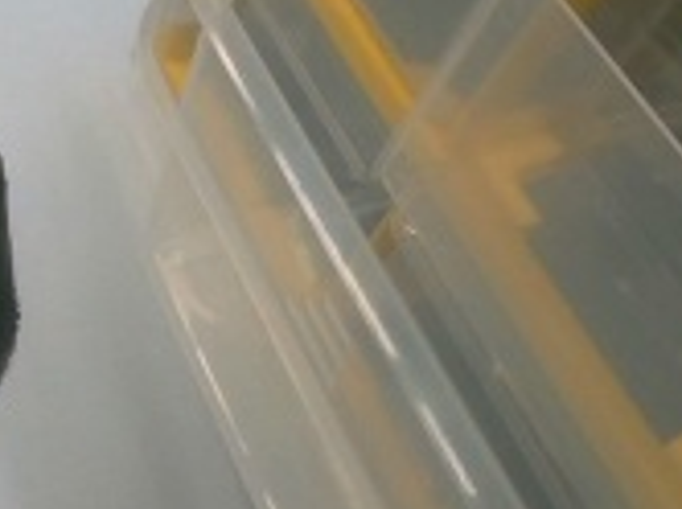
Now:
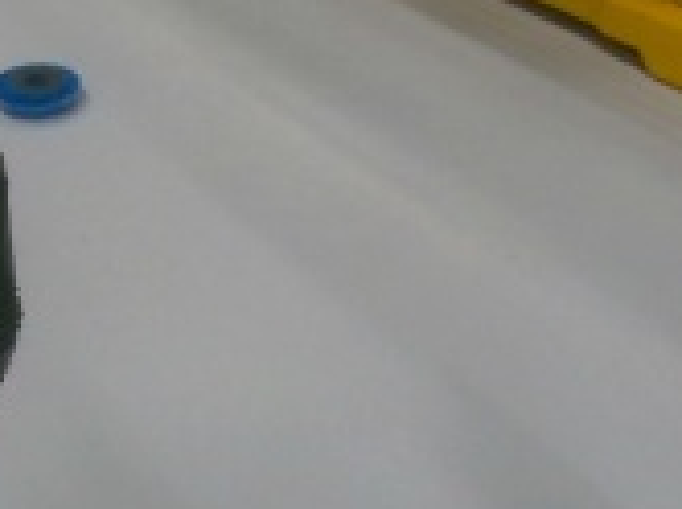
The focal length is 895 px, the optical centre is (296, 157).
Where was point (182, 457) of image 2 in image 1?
out of view
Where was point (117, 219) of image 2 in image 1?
out of view
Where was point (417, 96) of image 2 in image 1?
out of view
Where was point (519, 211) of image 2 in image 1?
out of view
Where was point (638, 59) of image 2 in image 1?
out of view
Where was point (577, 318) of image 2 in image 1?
out of view
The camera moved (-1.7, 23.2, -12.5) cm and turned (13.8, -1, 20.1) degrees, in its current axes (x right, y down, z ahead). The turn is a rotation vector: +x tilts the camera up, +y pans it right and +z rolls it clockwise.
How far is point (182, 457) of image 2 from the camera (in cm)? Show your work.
Same point in image 1: out of view, so can't triangulate
Estimated depth ≈ 18.9 cm
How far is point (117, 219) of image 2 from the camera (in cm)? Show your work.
Same point in image 1: out of view, so can't triangulate
Estimated depth ≈ 25.3 cm
